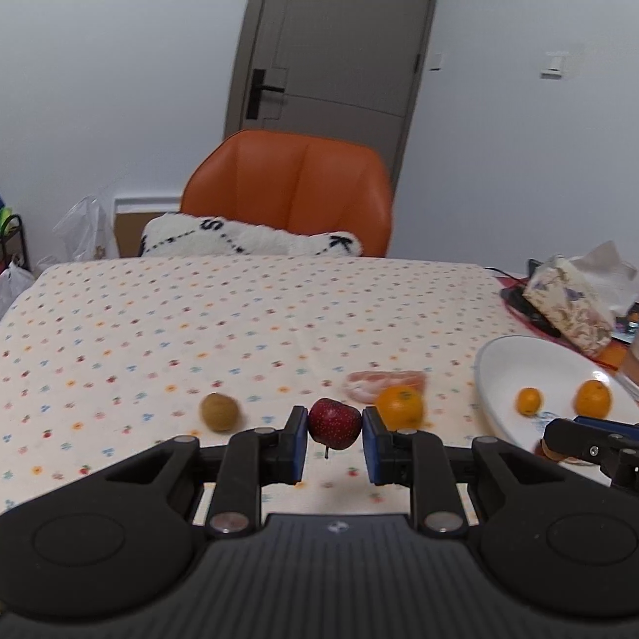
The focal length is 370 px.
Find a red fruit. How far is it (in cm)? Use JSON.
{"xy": [334, 422], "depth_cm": 14.7}
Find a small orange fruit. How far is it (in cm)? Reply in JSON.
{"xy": [593, 398], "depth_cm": 28.8}
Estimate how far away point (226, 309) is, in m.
0.370
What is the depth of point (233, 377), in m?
0.287
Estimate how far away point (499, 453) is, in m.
0.089
